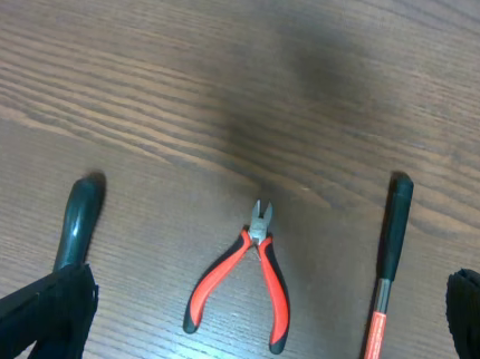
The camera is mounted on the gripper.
1. If this photo were turned upside down, would the black handle at <85, 202> show up to the right or left of the curved black-and-red handle at <221, 268>?
Options: right | left
right
2. If this photo were flipped top-to-bottom, on which side of centre would the black handle at <85, 202> be: right or left?
Options: left | right
left
